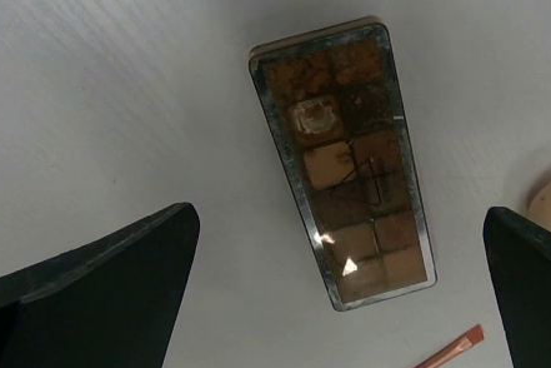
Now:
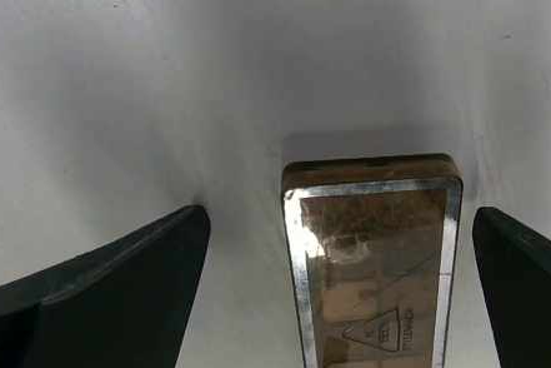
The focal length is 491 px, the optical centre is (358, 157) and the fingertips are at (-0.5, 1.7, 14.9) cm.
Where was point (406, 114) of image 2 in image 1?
out of view
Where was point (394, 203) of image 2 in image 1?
[338, 59]
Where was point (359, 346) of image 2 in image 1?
[346, 203]
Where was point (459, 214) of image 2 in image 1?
[393, 60]
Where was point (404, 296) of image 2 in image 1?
[373, 151]
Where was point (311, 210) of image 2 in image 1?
[274, 76]
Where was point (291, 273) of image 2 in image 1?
[277, 148]
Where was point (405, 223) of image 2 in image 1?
[354, 79]
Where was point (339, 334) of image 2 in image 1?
[327, 195]
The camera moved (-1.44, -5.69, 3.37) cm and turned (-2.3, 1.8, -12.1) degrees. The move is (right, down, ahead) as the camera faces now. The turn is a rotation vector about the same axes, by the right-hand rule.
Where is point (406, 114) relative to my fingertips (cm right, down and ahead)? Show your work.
In image 1: out of view, so can't triangulate
Depth ≈ 13.8 cm
Right of the camera = (x − centre x) × depth ÷ focal length = (406 − 358) × 13.8 ÷ 491 = 1.3 cm
Down from the camera = (y − centre y) × depth ÷ focal length = (114 − 157) × 13.8 ÷ 491 = -1.2 cm
Offset = (right, down, depth) − fingertips = (1.3, -1.2, 13.8) − (-0.5, 1.7, 14.9) = (1.8, -2.9, -1.1) cm
If I closed now, would that point be between the fingertips? no
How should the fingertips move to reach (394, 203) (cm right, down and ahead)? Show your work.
In image 1: (338, 59)
Lens distortion: small
With the camera's turn undone = (338, 59) rotated by (2.3, -1.8, 12.1) degrees = (346, 35)
Parallax in y = 35 − 203 = -168 px
Pixels from centre = 35 − 157 = -122 px
Depth = (focal length × move down − pixels from centre × move ahead) ÷ parallax = (491 × (-5.69) − (-122) × 3.37) ÷ (-168) = (-2793.79 − (-411.14)) ÷ (-168) = -2382.65 ÷ (-168) = 14.2 cm
Right of the camera = (x − centre x) × depth ÷ focal length = (394 − 358) × 14.2 ÷ 491 = 1.0 cm
Down from the camera = (y − centre y) × depth ÷ focal length = (203 − 157) × 14.2 ÷ 491 = 1.3 cm
Offset = (right, down, depth) − fingertips = (1.0, 1.3, 14.2) − (-0.5, 1.7, 14.9) = (1.5, -0.4, -0.7) cm
If I closed now, would that point be between the fingertips? yes
